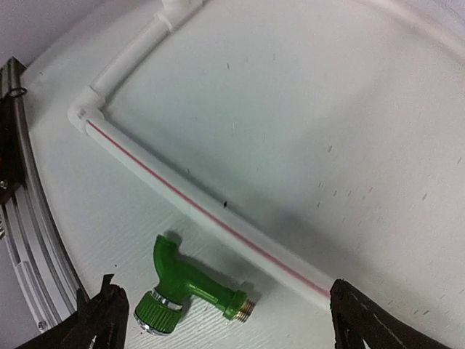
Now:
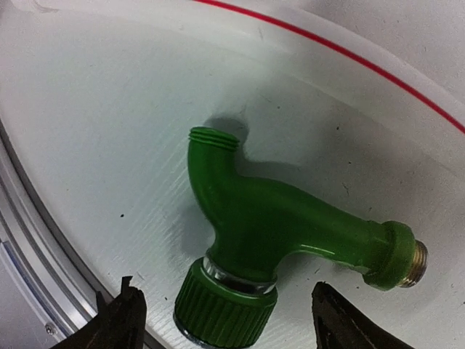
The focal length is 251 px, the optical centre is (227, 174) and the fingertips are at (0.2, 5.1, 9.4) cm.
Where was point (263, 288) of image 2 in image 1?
[177, 306]
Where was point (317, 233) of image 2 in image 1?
[202, 288]
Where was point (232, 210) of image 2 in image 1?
[168, 272]
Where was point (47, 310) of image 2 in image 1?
[43, 309]
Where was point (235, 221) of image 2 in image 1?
[169, 276]
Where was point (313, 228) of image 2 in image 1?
[201, 286]
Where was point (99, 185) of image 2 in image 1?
[106, 246]
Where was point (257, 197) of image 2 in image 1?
[179, 268]
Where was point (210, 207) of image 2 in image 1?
[159, 268]
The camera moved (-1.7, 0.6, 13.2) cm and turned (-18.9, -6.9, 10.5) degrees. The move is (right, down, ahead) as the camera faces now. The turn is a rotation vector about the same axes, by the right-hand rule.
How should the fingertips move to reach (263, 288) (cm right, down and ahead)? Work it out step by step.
Match in image 1: (177, 306)
Lens distortion: too large to triangulate
Depth by eye: about 7.9 cm
Right of the camera: about 1.2 cm
Down from the camera: about 3.9 cm
Offset = (right, down, depth) - fingertips = (1.2, 3.9, 7.9) - (0.2, 5.1, 9.4) = (1.0, -1.2, -1.5) cm
Between the fingers? maybe
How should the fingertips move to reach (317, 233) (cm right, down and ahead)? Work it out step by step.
Match in image 1: (202, 288)
Lens distortion: too large to triangulate
Depth by eye: about 7.7 cm
Right of the camera: about 3.0 cm
Down from the camera: about 1.9 cm
Offset = (right, down, depth) - fingertips = (3.0, 1.9, 7.7) - (0.2, 5.1, 9.4) = (2.8, -3.2, -1.7) cm
Between the fingers? no
